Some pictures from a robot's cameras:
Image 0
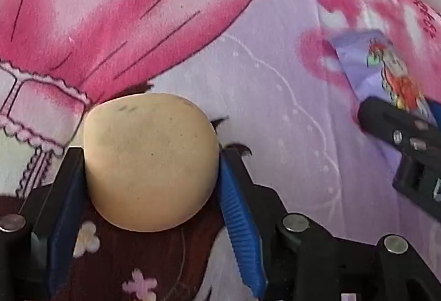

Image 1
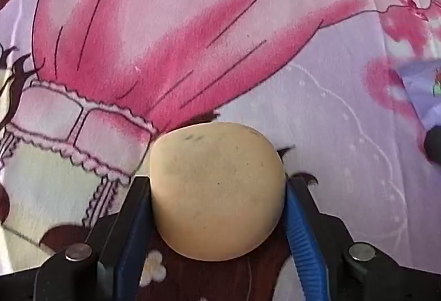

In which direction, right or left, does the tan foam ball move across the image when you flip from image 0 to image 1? right
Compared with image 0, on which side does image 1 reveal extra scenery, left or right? left
